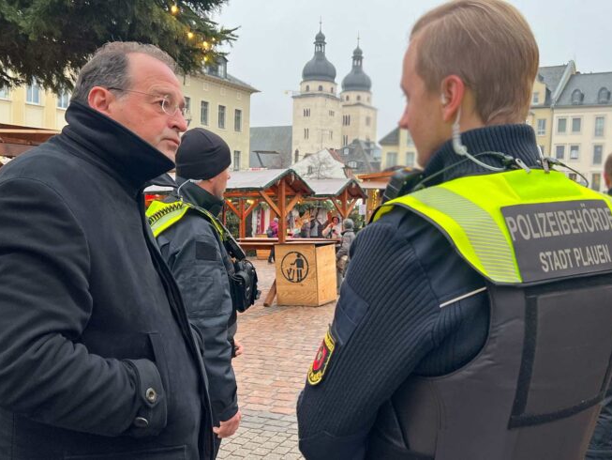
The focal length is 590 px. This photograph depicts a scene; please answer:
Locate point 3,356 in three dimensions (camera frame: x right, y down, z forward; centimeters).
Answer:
(-69, 29, 138)

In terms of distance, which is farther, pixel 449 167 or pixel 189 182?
pixel 189 182

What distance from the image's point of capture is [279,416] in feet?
18.1

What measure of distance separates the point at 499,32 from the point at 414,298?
0.59 m

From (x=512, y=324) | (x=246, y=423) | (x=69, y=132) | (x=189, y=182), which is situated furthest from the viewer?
(x=246, y=423)

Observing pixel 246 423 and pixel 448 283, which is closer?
pixel 448 283

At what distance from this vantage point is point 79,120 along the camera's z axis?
5.68 ft

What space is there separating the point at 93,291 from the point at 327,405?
26.5 inches

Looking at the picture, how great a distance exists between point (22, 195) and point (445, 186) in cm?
101

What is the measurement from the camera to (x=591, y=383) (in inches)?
53.6

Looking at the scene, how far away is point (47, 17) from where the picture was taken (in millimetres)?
9365

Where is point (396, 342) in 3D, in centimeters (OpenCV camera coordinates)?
(19, 23, 122)

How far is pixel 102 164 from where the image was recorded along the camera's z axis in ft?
5.66

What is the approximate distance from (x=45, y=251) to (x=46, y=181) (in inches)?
8.0

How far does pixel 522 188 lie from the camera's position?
1311 mm

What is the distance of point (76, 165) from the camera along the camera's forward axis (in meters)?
1.64

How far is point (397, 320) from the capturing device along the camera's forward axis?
1222 millimetres

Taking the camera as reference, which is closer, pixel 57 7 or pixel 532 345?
pixel 532 345

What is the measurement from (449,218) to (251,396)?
17.6 ft

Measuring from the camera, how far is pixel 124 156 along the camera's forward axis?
1731 millimetres

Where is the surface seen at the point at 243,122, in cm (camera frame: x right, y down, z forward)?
(-583, -999, 5546)

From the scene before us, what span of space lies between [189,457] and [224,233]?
5.58ft

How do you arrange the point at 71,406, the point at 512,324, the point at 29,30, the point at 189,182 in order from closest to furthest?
the point at 512,324
the point at 71,406
the point at 189,182
the point at 29,30
